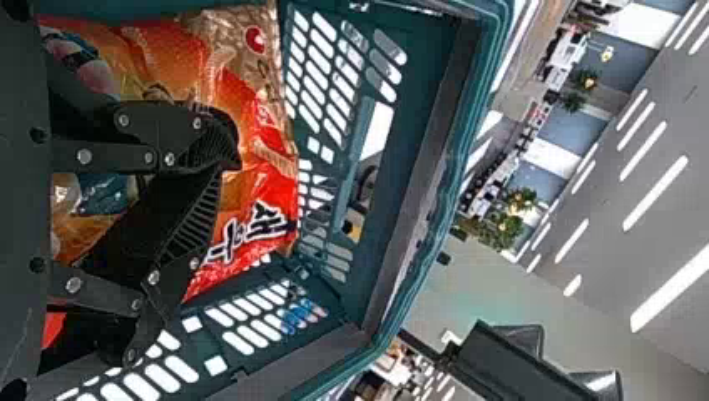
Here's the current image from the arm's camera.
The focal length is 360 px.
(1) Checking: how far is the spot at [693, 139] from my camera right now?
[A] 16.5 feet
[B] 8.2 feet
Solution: A
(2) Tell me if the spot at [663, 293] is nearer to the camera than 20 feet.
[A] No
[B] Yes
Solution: B
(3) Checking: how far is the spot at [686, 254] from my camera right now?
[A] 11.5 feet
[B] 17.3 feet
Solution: A
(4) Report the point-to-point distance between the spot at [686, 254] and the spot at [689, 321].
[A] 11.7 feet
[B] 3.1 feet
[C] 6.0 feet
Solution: B
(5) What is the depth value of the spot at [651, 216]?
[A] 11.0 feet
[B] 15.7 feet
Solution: B
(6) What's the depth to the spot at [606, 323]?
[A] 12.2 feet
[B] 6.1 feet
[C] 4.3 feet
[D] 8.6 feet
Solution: D
